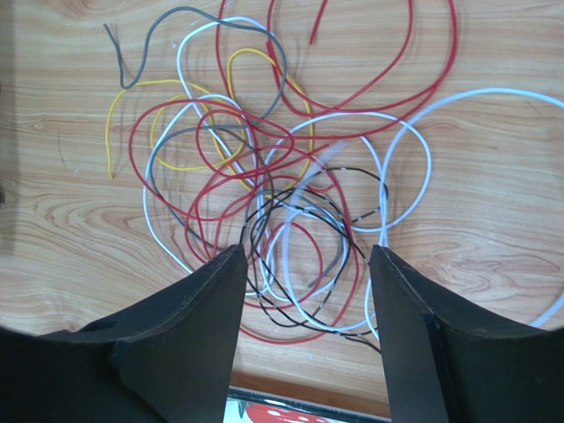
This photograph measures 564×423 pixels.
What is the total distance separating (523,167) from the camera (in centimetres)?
20.2

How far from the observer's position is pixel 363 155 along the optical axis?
0.752 feet

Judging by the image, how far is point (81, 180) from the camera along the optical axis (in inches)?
11.82

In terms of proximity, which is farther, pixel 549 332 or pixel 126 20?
pixel 126 20

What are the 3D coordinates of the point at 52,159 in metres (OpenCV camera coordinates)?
(-0.178, -0.041, 0.307)

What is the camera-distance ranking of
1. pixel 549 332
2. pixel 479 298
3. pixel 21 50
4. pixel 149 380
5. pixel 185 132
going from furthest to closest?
pixel 21 50
pixel 185 132
pixel 479 298
pixel 149 380
pixel 549 332

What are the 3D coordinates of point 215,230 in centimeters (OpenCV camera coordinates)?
(-4.5, 1.3, 26.9)

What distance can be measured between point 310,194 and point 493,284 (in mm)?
122

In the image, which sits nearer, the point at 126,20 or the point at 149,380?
the point at 149,380

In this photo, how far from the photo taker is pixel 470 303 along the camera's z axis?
0.08 meters

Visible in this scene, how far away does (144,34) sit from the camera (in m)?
0.27

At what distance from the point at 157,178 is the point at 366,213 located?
0.15 m

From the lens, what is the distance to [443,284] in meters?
0.22

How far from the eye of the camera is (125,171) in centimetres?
28.6

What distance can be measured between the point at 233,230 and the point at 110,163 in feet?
0.36

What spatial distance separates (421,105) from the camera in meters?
0.21

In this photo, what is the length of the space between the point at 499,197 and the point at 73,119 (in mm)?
301

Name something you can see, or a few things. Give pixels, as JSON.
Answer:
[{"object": "cables", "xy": [291, 194]}]
